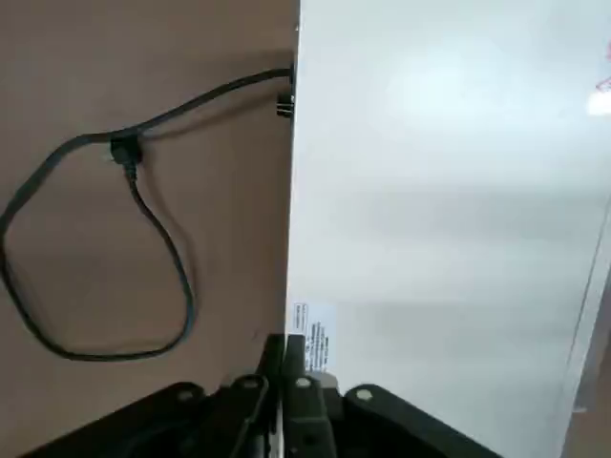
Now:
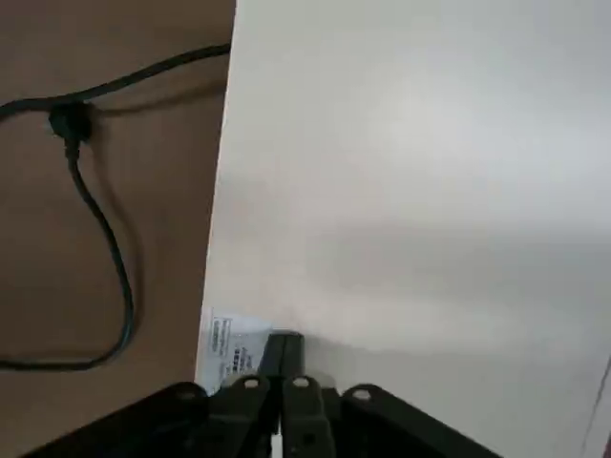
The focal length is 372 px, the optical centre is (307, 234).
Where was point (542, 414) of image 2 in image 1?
[535, 348]
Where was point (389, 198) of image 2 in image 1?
[413, 206]
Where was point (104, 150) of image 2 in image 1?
[154, 170]
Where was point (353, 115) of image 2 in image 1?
[384, 150]
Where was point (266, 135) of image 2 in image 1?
[324, 170]
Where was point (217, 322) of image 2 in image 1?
[298, 307]
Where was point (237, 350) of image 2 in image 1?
[313, 323]
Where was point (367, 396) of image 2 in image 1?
on the gripper
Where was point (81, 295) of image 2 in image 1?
[147, 294]
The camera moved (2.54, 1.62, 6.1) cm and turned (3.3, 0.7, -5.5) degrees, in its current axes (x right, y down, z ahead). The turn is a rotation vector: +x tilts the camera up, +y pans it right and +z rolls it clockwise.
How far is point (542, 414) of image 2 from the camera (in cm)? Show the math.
Same point in image 1: (535, 348)
Lens distortion: small
Corrected for the turn = (535, 348) rotated by (-3.3, -0.7, 5.5) degrees = (520, 393)
Disparity in x = 520 - 542 = -22 px
Pixels from centre = 520 - 307 = 213 px
Depth = (focal length · move right - pixels from centre · move ahead) / disparity = (372 · 2.54 - 213 · 6.1) / (-22) = (944.88 - 1299.3) / (-22) = -354.42 / (-22) = 16.1 cm
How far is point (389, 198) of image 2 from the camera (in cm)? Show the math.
Same point in image 1: (413, 206)
Lens distortion: small
Corrected for the turn = (413, 206) rotated by (-3.3, -0.7, 5.5) degrees = (409, 238)
Disparity in y = 238 - 198 = 40 px
Pixels from centre = 238 - 234 = 4 px
Depth = (focal length · move down - pixels from centre · move ahead) / disparity = (372 · 1.62 - 4 · 6.1) / 40 = (602.64 - 24.4) / 40 = 578.24 / 40 = 14.5 cm
